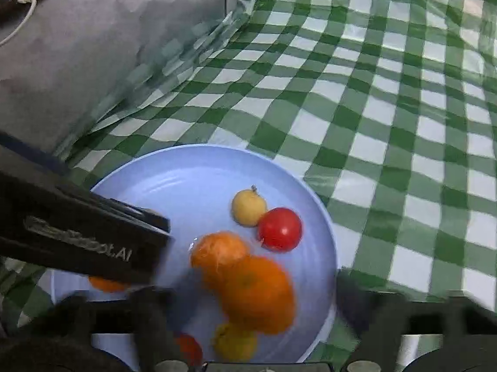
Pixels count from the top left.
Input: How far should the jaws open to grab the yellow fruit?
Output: 27 millimetres
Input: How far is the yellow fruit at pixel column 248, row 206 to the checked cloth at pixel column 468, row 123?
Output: 275 millimetres
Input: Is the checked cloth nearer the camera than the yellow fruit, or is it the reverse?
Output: The yellow fruit
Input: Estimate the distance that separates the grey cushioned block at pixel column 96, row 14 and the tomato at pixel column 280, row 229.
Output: 275 millimetres
